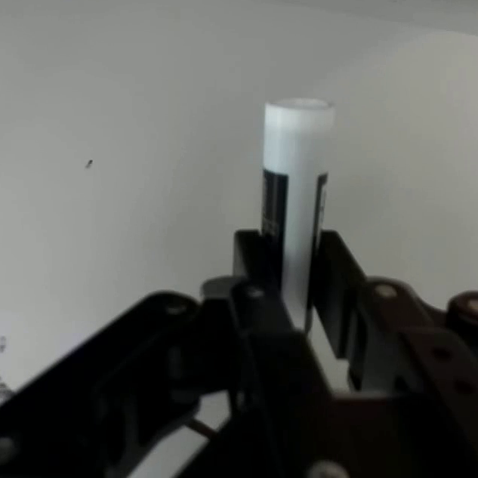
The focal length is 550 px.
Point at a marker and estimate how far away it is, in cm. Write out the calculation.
Position in the image: (297, 138)
Opposite edges: (261, 207), (322, 214)
Size in pixels = √((322 − 261)² + (214 − 207)²) = 61 px
Actual size ≈ 1.7 cm
Distance from the camera = focal length × actual size ÷ size in pixels = 550 × 1.7 ÷ 61 = 15.3 cm
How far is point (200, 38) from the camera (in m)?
0.408
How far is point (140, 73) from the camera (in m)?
0.364
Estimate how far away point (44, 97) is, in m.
0.332
